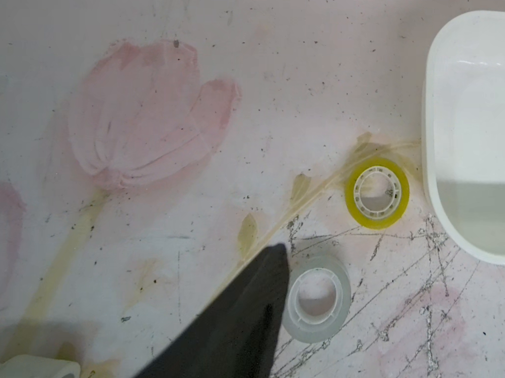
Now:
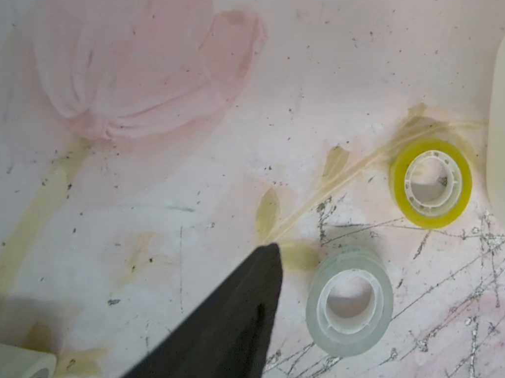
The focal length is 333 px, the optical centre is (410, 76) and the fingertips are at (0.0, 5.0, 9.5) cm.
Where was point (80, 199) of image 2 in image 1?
[100, 237]
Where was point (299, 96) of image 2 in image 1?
[269, 138]
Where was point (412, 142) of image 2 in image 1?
[361, 164]
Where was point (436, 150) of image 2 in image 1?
[378, 166]
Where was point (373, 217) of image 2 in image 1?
[334, 228]
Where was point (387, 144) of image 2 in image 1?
[342, 168]
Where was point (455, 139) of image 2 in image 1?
[397, 157]
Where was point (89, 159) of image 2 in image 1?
[107, 205]
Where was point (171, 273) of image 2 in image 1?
[171, 290]
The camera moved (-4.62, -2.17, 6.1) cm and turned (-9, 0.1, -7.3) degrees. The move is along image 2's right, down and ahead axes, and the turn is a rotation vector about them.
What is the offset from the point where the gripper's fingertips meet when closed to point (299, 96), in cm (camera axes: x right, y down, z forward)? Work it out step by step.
In image 1: (269, 138)
Lens distortion: small
Without the rotation = (269, 138) rotated by (9, -0.1, 7.3) degrees = (267, 67)
Shift in x = 267 - 299 = -32 px
Pixels from centre = 267 - 410 = -143 px
Depth = (focal length · move right - pixels from centre · move ahead) / shift = (333 · (-4.62) - (-143) · 6.1) / (-32) = (-1538.46 - (-872.3)) / (-32) = -666.16 / (-32) = 20.8 cm
Right of the camera = (x - centre x) · depth / focal length = (299 - 410) · 20.8 / 333 = -6.9 cm
Down from the camera = (y - centre y) · depth / focal length = (96 - 76) · 20.8 / 333 = 1.2 cm
From the fingertips = (right, down, depth) - fingertips = (-6.9, 1.2, 20.8) - (0.0, 5.0, 9.5) = (-6.9, -3.8, 11.3) cm
Between the fingers? no
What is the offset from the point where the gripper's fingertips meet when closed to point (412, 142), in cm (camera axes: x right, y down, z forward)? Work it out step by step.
In image 1: (361, 164)
Lens distortion: small
Without the rotation = (361, 164) rotated by (9, -0.1, 7.3) degrees = (355, 103)
Shift in x = 355 - 412 = -57 px
Pixels from centre = 355 - 410 = -55 px
Depth = (focal length · move right - pixels from centre · move ahead) / shift = (333 · (-4.62) - (-55) · 6.1) / (-57) = (-1538.46 - (-335.5)) / (-57) = -1202.96 / (-57) = 21.1 cm
Right of the camera ≈ 0.1 cm
Down from the camera ≈ 4.0 cm
From the fingertips = (right, down, depth) - fingertips = (0.1, 4.0, 21.1) - (0.0, 5.0, 9.5) = (0.1, -1.0, 11.6) cm
Between the fingers? no
